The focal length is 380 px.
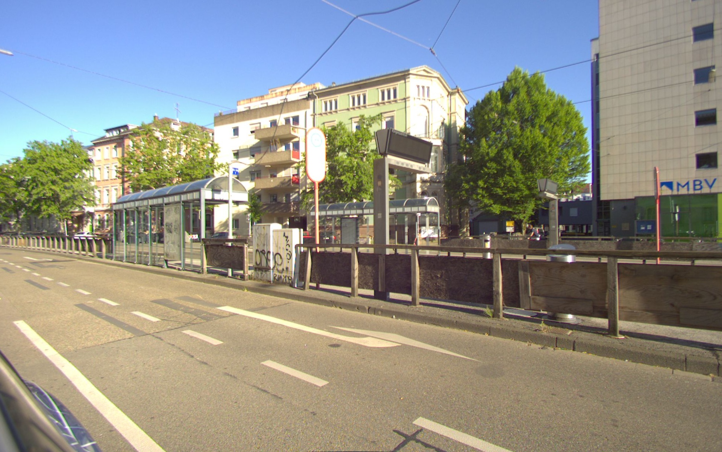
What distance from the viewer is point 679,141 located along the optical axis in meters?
30.2

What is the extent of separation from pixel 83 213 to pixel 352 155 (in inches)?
2110

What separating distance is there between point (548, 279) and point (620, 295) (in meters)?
0.84

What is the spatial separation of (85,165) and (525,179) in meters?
61.3

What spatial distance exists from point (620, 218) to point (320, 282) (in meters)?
34.8

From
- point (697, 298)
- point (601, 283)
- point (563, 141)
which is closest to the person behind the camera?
point (697, 298)

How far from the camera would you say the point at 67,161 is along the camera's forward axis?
54.8 metres

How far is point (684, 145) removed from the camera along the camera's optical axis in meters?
30.1

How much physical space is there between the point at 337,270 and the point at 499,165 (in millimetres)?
31370

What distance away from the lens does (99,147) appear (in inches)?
2378

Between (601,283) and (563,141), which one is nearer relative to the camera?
(601,283)

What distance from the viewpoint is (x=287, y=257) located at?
28.9 feet

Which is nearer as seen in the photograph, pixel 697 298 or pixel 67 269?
pixel 697 298

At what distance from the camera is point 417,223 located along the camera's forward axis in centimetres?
2019

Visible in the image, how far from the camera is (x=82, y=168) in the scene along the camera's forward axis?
55913 mm

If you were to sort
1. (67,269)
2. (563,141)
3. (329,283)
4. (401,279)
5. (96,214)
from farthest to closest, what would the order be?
(96,214) > (563,141) > (67,269) > (329,283) > (401,279)

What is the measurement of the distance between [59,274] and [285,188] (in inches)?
1133

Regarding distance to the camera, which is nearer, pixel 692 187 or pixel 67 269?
pixel 67 269

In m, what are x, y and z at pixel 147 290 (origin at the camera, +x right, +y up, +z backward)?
(-5.16, -1.58, -9.30)

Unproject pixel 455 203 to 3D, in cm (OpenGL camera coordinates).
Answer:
(865, 177, -3236)

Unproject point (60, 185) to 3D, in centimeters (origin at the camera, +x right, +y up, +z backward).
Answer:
(-4155, 534, -5283)

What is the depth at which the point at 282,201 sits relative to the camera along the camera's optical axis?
42.5 meters

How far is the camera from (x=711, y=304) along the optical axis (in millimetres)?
4050
